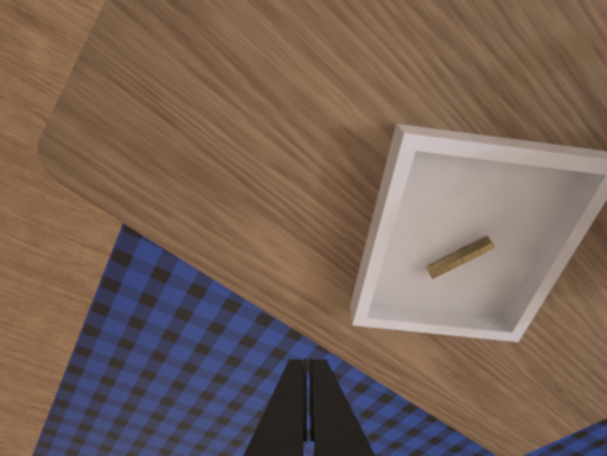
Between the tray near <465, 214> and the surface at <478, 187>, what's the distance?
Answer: 16mm
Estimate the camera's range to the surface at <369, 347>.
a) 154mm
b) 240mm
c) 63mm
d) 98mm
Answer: b
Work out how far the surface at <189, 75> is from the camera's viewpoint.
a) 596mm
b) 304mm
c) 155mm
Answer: c
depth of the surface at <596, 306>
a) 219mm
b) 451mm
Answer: a
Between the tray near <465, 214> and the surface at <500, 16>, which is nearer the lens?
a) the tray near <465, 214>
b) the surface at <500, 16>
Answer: b
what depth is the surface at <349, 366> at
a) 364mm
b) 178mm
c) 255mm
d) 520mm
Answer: c
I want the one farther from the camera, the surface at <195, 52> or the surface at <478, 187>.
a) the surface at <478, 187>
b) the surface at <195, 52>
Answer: a
